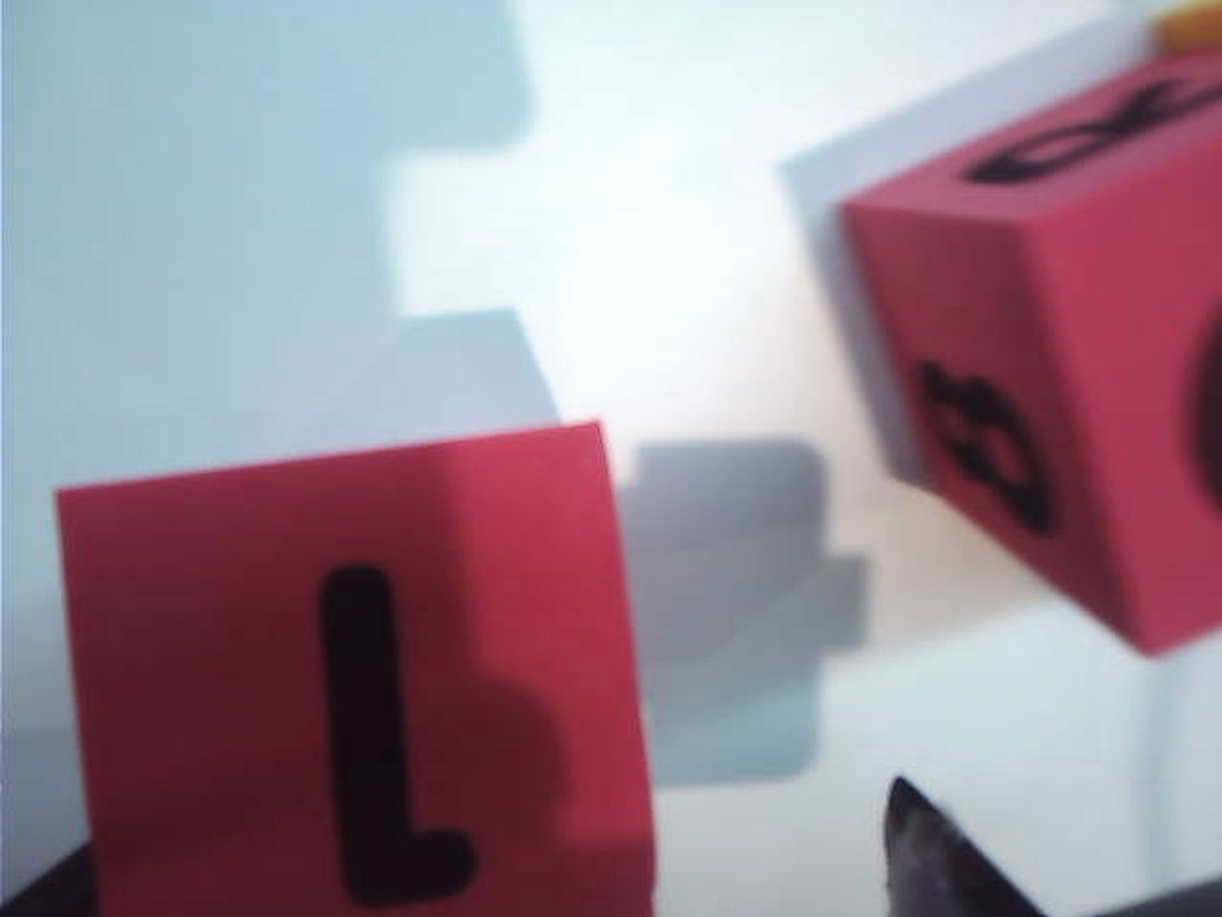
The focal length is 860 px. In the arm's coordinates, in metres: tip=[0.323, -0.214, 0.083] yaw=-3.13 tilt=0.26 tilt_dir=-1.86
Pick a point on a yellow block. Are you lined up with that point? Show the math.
Yellow block: pixel (1190, 29)
Going straight down, the gripper lands at: (542, 808)
Offset right in the image ≈ 0.086 m
Offset up in the image ≈ 0.089 m
Image right, in the arm's axes = (cos(yaw), sin(yaw)) = (cos(-3.13), sin(-3.13)) = (-1.000, -0.012)
Image up, in the arm's axes = (-sin(yaw), cos(yaw)) = (0.012, -1.000)
Move = offset right × image right + offset up × image up = 0.086 × (-1.000, -0.012) + 0.089 × (0.012, -1.000) = (-0.085, -0.090) m
Target = tip + move = (0.323, -0.214) + (-0.085, -0.090) = (0.238, -0.304) m
Length of the move = √((-0.085)² + (-0.090)²) = 0.124 m
Lined up (within 0.02 m)? 0.124 ≥ 0.02, so no
